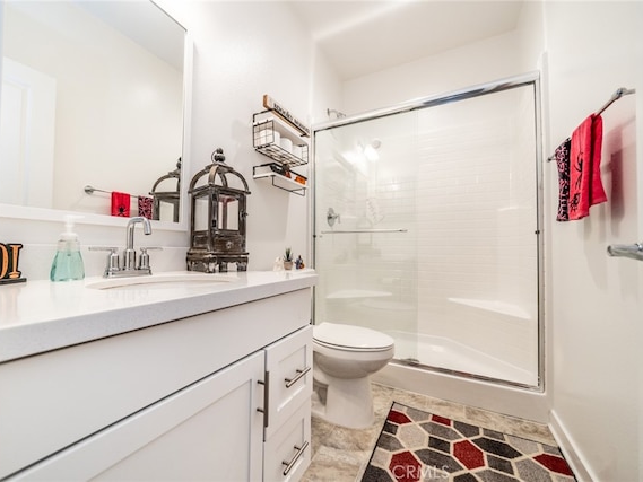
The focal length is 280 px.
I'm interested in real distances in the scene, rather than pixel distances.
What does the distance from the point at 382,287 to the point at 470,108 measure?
1.65 metres

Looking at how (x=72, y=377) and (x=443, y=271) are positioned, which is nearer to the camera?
(x=72, y=377)

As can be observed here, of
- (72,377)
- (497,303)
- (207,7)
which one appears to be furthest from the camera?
(497,303)

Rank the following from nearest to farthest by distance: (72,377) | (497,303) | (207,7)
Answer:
(72,377) → (207,7) → (497,303)

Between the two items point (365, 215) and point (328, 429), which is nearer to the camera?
point (328, 429)

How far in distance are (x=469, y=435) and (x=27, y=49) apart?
218 cm

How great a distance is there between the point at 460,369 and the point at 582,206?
1.18 metres

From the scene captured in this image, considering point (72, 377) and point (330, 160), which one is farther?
point (330, 160)

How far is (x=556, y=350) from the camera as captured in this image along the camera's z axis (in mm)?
1353

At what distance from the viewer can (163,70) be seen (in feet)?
3.57

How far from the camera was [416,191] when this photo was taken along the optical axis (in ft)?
7.78

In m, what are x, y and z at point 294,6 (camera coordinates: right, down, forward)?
(-0.19, -1.60, 1.87)

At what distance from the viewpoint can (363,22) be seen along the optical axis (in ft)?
6.56

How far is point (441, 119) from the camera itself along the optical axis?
239 centimetres

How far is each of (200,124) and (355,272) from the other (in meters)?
1.55

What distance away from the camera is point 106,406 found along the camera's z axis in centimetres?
45

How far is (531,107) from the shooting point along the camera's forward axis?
1.65m

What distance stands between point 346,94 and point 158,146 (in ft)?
7.08

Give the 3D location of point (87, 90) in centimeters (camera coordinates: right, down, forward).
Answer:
(-75, -48, 88)

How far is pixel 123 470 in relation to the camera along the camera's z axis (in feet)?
1.57

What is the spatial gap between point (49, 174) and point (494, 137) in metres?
2.66

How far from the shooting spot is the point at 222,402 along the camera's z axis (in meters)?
0.67

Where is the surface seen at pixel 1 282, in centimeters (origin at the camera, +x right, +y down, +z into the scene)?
(-79, 10, 67)
